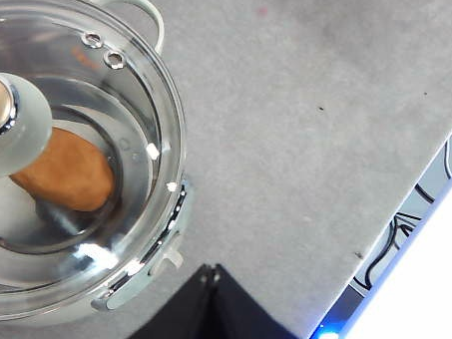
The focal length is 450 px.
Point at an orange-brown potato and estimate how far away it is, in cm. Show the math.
Pixel: (69, 172)
Edges: (49, 201), (92, 145)
Size in the image = sqrt((92 - 49)^2 + (201 - 145)^2) = 71 px
Real size: about 5.5 cm
Depth = focal length * real size / size in the image = 450 * 5.5 / 71 = 34.9 cm
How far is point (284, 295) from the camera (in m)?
0.45
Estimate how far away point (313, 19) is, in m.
0.54
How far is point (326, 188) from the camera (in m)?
0.48
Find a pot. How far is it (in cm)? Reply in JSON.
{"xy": [146, 271], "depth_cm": 33.4}
